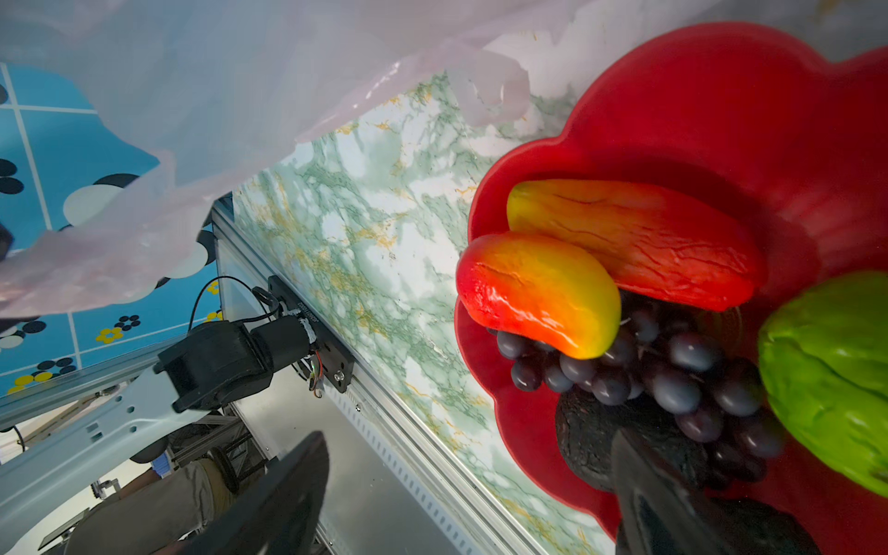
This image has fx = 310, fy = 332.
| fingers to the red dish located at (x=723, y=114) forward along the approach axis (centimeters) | 8.1 |
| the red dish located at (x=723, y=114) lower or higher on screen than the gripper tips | higher |
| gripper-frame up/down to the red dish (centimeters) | up by 8.5 |
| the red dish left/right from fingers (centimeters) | right by 10.7 |
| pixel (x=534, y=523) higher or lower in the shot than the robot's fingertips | lower |
